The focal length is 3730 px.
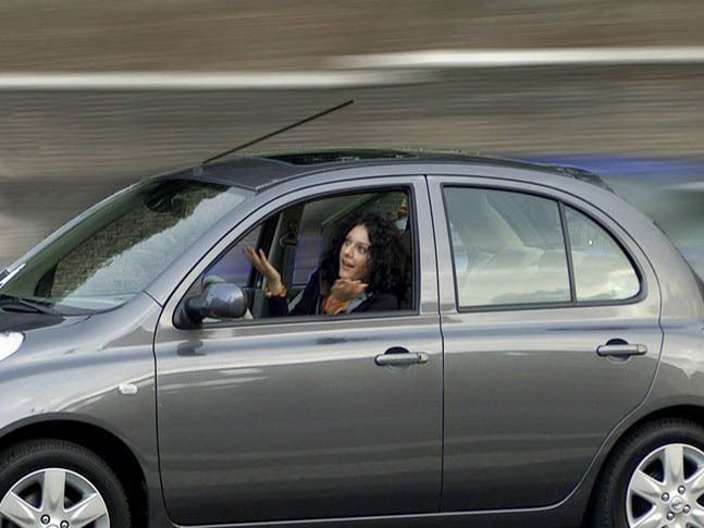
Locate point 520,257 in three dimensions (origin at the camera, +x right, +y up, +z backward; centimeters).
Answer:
(62, 2, -1373)

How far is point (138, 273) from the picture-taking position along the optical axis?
1321 centimetres

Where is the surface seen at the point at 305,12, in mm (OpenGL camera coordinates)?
(-487, 2615, -38820)

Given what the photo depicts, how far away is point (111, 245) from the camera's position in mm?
13869

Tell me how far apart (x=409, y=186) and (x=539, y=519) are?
131 cm

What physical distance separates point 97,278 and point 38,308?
311 mm

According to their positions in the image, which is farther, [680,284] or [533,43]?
[533,43]

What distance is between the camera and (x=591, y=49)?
39131 millimetres

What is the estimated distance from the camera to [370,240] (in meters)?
13.7

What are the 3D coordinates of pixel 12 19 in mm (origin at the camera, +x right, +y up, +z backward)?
(-3440, 2482, -37753)

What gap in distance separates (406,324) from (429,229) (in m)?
0.45

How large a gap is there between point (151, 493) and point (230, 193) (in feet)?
4.73

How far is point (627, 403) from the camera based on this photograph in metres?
13.6

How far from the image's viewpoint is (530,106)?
3820 centimetres

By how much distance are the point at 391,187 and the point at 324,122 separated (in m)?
22.8

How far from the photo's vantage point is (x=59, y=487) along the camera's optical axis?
12.4m

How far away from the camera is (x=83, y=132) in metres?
36.3

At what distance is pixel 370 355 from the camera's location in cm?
1306

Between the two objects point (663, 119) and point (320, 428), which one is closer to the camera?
point (320, 428)

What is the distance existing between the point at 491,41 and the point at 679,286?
986 inches

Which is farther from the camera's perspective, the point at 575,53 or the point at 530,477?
the point at 575,53
